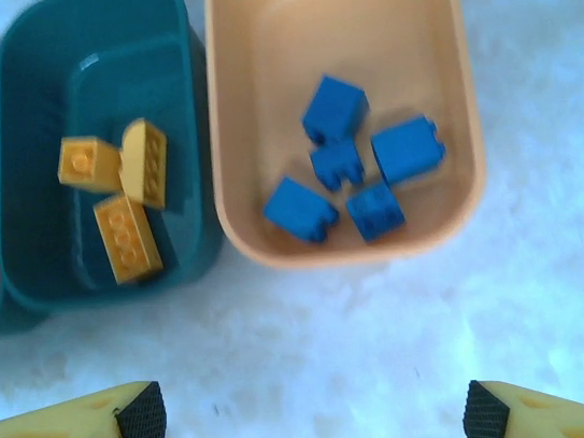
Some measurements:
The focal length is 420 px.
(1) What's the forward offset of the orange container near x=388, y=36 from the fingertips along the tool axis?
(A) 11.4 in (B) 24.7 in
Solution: A
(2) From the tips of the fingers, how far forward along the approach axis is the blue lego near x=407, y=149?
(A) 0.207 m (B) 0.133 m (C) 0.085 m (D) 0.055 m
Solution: A
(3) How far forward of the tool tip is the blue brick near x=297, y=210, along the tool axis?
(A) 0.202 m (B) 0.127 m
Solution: A
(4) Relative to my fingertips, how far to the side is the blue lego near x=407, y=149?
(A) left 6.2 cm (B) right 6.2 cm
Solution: B
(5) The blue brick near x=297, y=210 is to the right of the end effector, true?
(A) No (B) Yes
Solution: A
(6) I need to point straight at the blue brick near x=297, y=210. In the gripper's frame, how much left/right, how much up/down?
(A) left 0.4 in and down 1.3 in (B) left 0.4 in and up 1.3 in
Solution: A
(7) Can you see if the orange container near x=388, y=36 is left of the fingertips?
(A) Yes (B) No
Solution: B
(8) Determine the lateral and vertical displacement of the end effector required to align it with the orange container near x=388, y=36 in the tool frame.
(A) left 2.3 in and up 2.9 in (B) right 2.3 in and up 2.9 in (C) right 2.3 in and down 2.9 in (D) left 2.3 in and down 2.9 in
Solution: B
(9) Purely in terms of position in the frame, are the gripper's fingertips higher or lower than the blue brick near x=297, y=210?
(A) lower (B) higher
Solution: A
